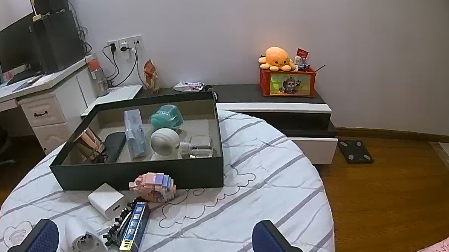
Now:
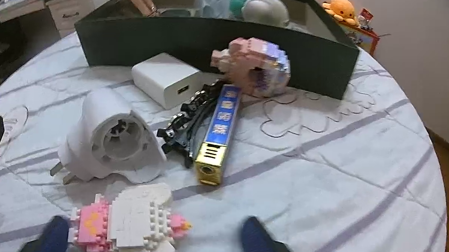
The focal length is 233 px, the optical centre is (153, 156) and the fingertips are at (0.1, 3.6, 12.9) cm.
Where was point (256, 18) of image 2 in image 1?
[158, 147]
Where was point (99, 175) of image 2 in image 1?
out of view
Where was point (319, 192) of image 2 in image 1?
out of view
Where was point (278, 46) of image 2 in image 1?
[164, 173]
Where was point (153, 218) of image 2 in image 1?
out of view
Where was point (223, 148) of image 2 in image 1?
[131, 241]
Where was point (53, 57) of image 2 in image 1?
[38, 181]
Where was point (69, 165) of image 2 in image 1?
out of view
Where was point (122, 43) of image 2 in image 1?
[80, 178]
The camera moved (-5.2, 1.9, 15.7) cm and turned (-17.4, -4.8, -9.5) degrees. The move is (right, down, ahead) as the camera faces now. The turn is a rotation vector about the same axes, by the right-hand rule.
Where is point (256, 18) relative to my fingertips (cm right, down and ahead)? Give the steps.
In image 1: (158, 147)
Lens distortion: too large to triangulate
Depth by eye ≈ 17.8 cm
Right of the camera ≈ 9.9 cm
Down from the camera ≈ -13.3 cm
From the fingertips = (right, down, depth) - fingertips = (9.9, -13.3, 17.8) - (0.1, 3.6, 12.9) = (9.8, -16.9, 4.9) cm
Would closing now pinch that exact spot? no
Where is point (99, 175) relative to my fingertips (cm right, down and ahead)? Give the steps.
In image 1: out of view, so can't triangulate
Depth by eye ≈ 14.0 cm
Right of the camera = (x - centre x) × depth / focal length = (99 - 153) × 14.0 / 233 = -3.2 cm
Down from the camera = (y - centre y) × depth / focal length = (175 - 156) × 14.0 / 233 = 1.1 cm
From the fingertips = (right, down, depth) - fingertips = (-3.2, 1.1, 14.0) - (0.1, 3.6, 12.9) = (-3.3, -2.5, 1.1) cm
Would closing now pinch that exact spot? no
